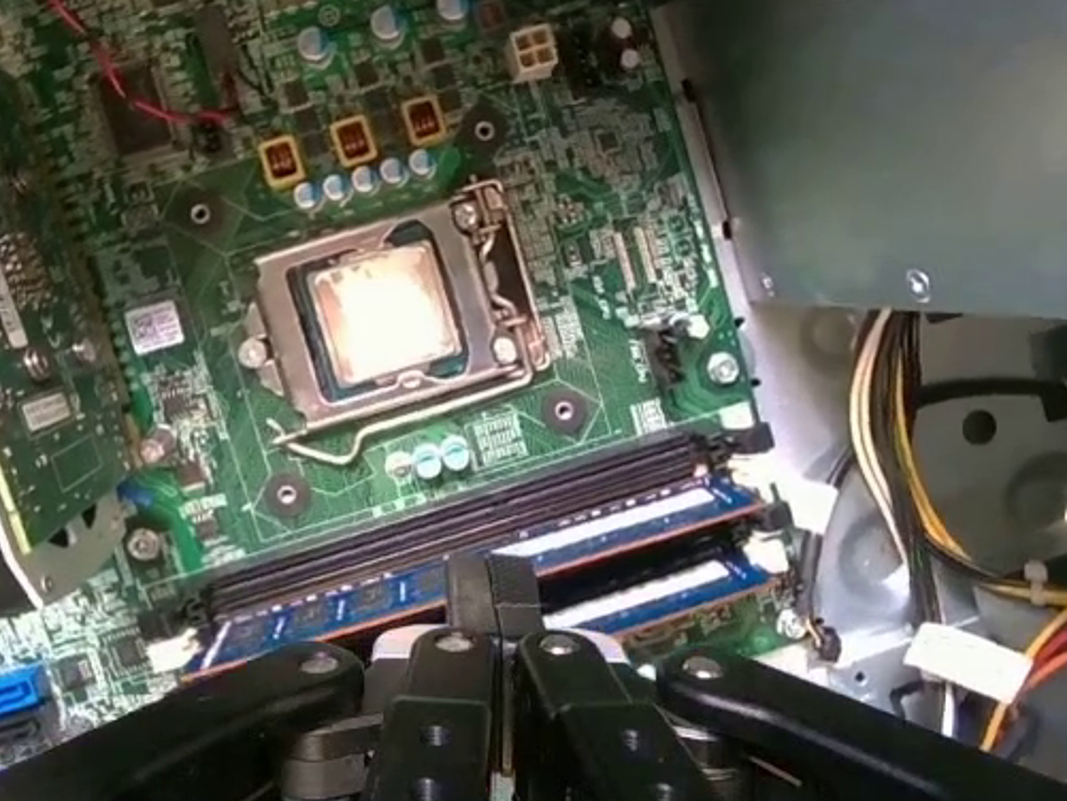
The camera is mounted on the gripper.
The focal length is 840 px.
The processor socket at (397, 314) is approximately 4.9 cm in width.
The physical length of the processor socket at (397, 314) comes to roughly 7.3 cm.
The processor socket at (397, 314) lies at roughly 21.1 cm from the camera.
